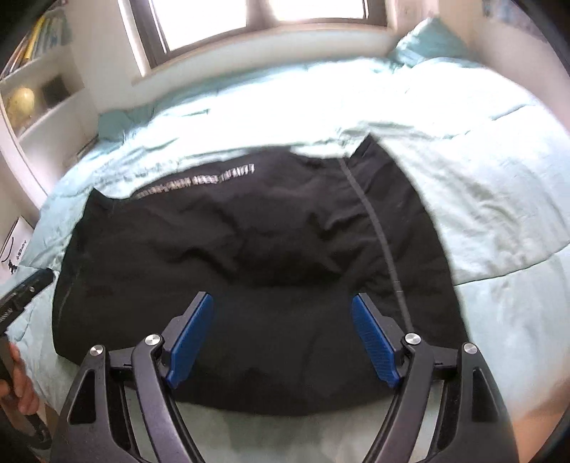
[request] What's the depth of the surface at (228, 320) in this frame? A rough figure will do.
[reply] 145 millimeters.
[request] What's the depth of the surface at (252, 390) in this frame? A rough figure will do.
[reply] 119 millimeters.
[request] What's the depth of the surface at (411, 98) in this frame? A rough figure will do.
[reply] 492 millimeters.
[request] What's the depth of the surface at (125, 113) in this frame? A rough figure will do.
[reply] 778 millimeters.
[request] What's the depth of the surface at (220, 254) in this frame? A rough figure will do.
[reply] 171 millimeters.
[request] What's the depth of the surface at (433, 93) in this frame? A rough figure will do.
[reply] 441 millimeters.
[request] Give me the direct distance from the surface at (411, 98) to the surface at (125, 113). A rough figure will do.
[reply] 1263 millimeters.
